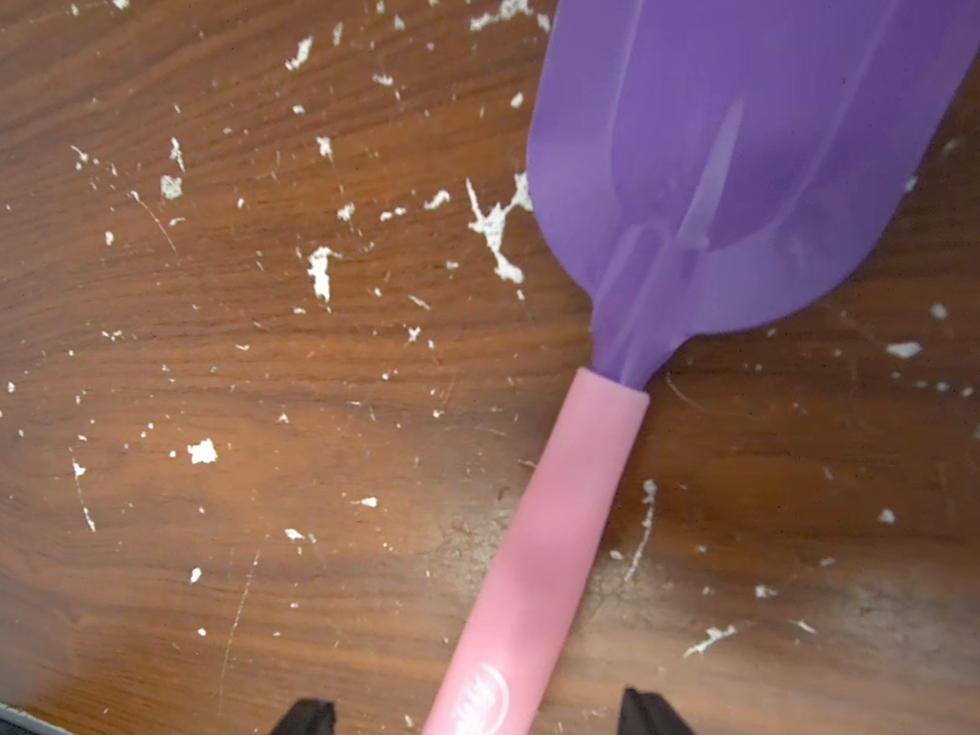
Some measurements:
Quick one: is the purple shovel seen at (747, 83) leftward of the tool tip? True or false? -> false
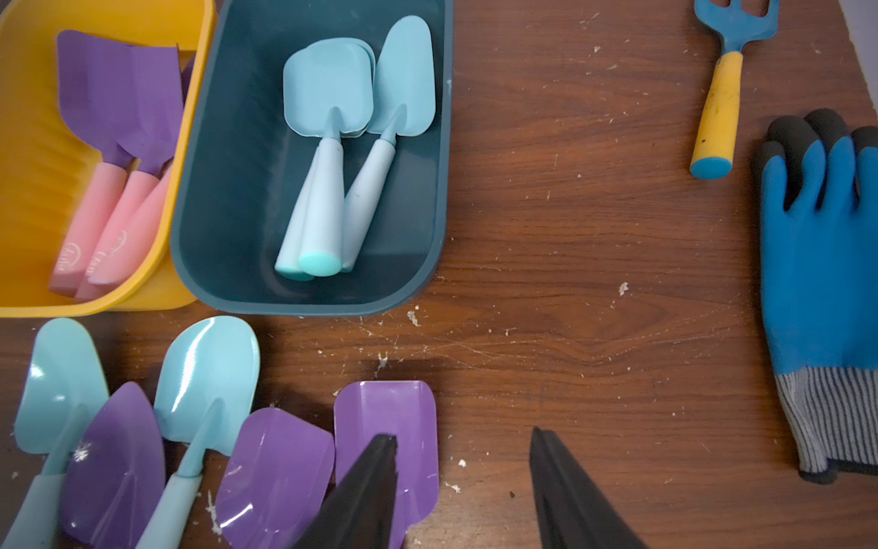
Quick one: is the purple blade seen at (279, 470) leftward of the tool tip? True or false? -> true
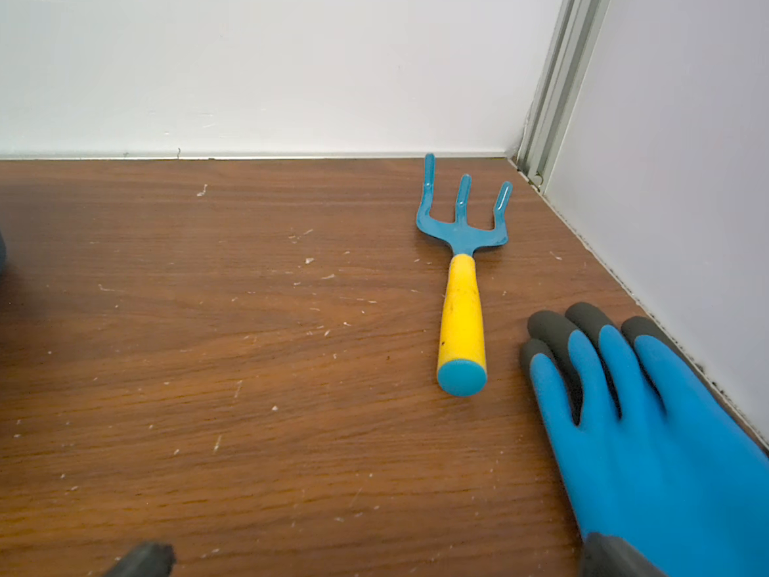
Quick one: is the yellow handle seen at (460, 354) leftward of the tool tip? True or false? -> false
